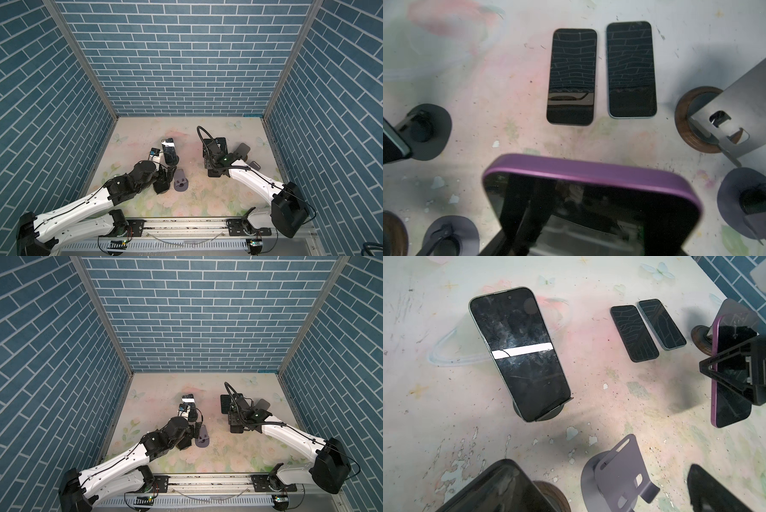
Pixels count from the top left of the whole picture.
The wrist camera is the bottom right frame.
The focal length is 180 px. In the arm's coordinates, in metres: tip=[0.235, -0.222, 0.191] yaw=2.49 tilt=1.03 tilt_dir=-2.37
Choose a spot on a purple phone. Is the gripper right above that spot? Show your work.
Purple phone: pixel (731, 409)
Where the gripper would land: (564, 482)
Error right in the image ~ 0.221 m
Error up in the image ~ 0.082 m
Image right, in the arm's axes = (cos(yaw), sin(yaw)) = (cos(2.49), sin(2.49)) = (-0.795, 0.606)
Image up, in the arm's axes = (-sin(yaw), cos(yaw)) = (-0.606, -0.795)
Move = error right * image right + error up * image up = 0.221 * (-0.795, 0.606) + 0.082 * (-0.606, -0.795) = (-0.225, 0.069) m
Target = tip + move = (0.235, -0.222) + (-0.225, 0.069) = (0.010, -0.153) m
Length of the move = sqrt((-0.225)**2 + 0.069**2) = 0.235 m
Lined up (within 0.02 m)? 0.235 >= 0.02, so no
